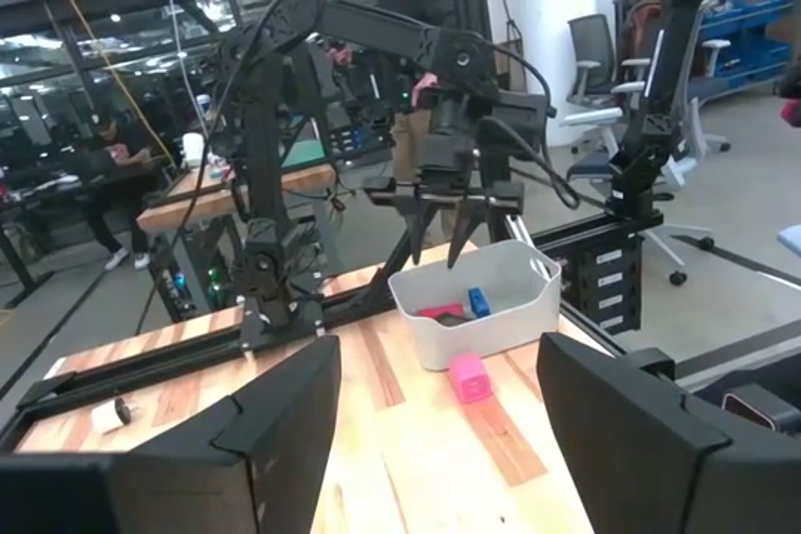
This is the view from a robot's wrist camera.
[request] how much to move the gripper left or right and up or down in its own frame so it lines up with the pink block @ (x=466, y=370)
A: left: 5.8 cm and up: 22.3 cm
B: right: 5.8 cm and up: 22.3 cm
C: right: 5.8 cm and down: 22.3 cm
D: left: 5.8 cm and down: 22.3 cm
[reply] C: right: 5.8 cm and down: 22.3 cm
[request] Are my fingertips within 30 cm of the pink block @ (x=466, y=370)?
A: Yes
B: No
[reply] B: No
